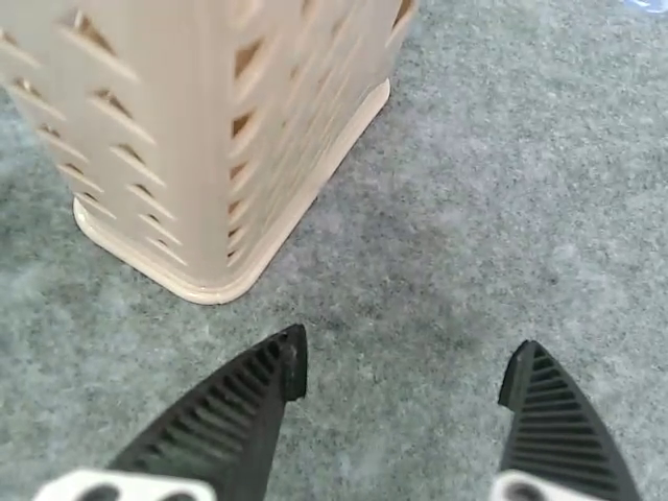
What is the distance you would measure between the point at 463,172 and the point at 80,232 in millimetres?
144

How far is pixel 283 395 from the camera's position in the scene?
111 millimetres

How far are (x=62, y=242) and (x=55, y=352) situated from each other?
1.40 inches

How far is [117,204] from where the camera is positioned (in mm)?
125

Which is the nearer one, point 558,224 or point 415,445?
point 415,445

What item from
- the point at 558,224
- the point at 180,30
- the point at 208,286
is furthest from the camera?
the point at 558,224

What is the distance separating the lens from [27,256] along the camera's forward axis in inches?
5.90

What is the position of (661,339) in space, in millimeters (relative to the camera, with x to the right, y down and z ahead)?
(126, 35, 179)

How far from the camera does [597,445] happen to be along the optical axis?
8.5cm

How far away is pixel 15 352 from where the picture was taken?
139 millimetres

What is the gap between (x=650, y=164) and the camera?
213mm

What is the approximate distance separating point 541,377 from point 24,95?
0.127 m

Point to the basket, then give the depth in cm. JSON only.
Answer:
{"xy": [188, 135], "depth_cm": 8.0}

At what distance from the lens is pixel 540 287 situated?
0.586ft

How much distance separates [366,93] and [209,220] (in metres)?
0.096

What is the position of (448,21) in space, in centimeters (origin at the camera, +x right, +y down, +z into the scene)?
(5.8, -10.9, 22.8)

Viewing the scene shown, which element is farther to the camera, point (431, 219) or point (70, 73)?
point (431, 219)

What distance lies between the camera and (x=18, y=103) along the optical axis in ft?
0.341
